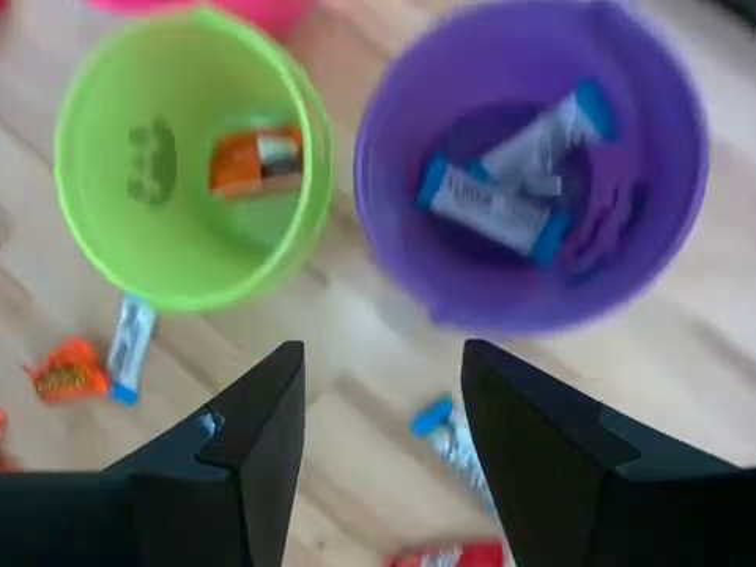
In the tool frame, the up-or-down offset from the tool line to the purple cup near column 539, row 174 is 0.7cm up.
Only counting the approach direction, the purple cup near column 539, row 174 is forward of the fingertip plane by 22.1cm.
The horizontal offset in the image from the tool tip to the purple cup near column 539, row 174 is 10.6cm right.
